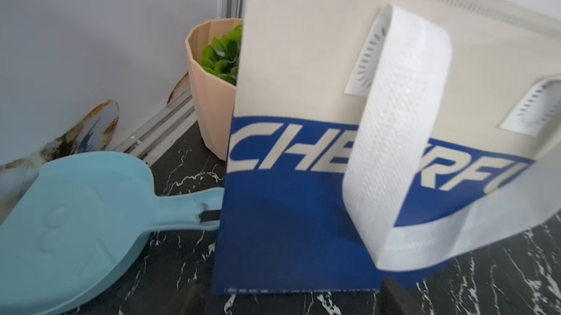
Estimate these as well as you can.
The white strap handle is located 8.2 centimetres from the end effector's fingertips.
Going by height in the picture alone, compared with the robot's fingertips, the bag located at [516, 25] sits higher.
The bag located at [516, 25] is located 12.4 centimetres from the end effector's fingertips.
